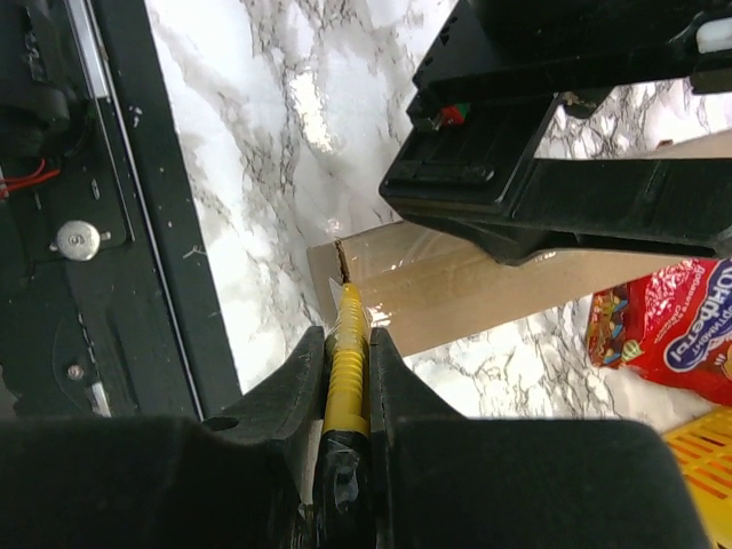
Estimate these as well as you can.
Determine whether point <605, 350> or point <475, 77> is closer to the camera.
Looks like point <475, 77>.
Determine whether point <494, 85> or point <368, 437> is closer to the camera.
Looks like point <368, 437>.
Determine whether point <336, 447> or point <23, 29> is closer to the camera.
Looks like point <336, 447>.
Estimate how far from the lens point <531, 273> is.
The camera is 0.214 m from point <531, 273>.
What is the true 3D distance from point <531, 273> to point <368, 437>?
Best guess: 0.151 m.
